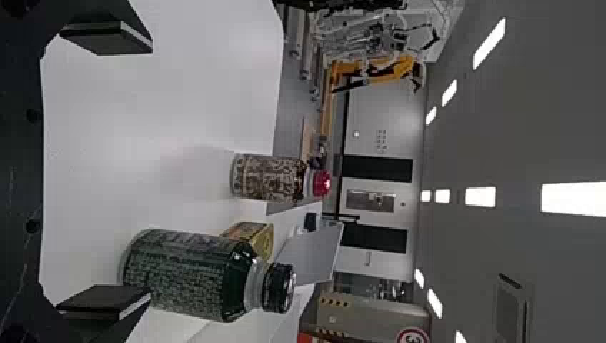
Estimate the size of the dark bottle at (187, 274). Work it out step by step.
Actual size ≈ 13.8 cm
Endpoints: (123, 266), (293, 289)
Size in the image = √((293 − 123)² + (289 − 266)²) = 172 px
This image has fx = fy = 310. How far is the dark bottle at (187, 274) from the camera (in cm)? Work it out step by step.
Depth = focal length × actual size / size in the image = 310 × 13.8 / 172 = 24.9 cm
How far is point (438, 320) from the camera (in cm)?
671.4
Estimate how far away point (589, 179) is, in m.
2.537
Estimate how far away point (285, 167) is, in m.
0.415
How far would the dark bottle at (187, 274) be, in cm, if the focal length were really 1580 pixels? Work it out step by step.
Depth = focal length × actual size / size in the image = 1580 × 13.8 / 172 = 126.8 cm
